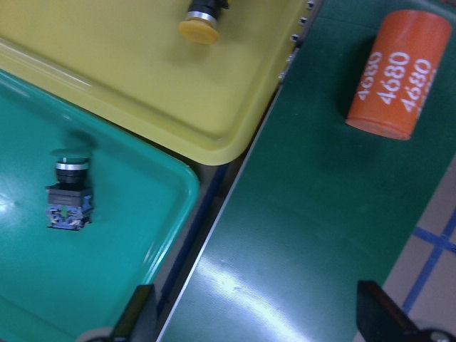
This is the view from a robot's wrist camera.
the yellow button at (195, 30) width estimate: 4 centimetres
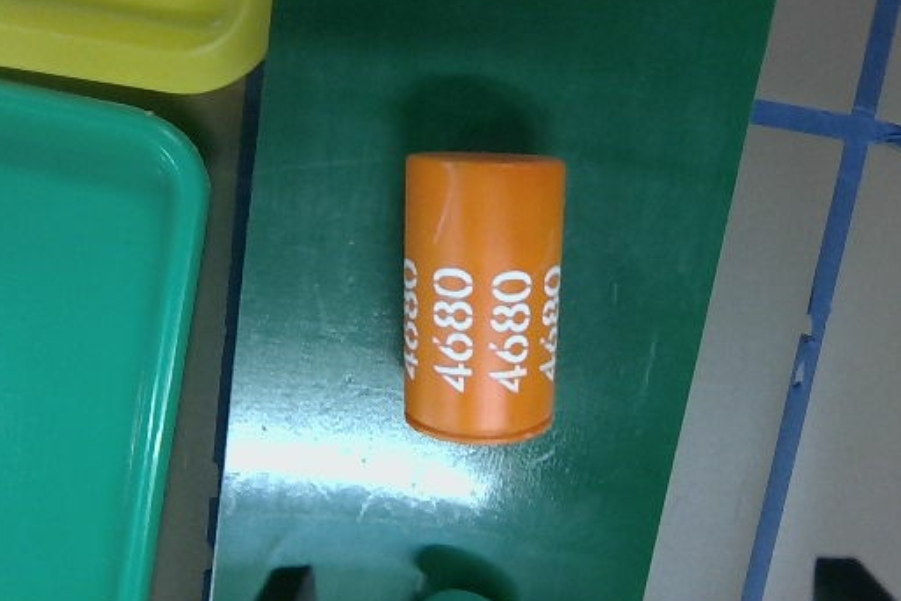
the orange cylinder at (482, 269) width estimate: 5 centimetres
